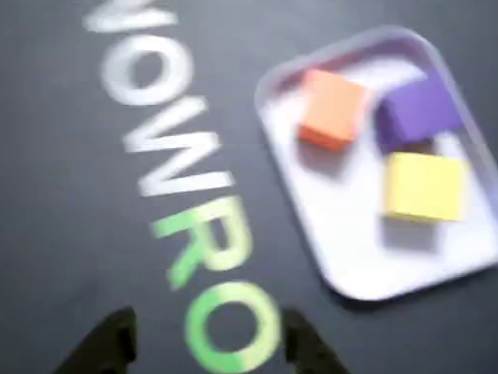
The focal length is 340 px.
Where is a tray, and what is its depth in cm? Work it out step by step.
Position in the image: (356, 278)
Opposite edges: (340, 42), (435, 285)
Size in the image = √((435 - 340)² + (285 - 42)²) = 261 px
Real size ≈ 11.1 cm
Depth = focal length · real size / size in the image = 340 · 11.1 / 261 = 14.5 cm
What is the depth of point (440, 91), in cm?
13.5
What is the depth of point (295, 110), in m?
0.16
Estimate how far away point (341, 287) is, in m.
0.15
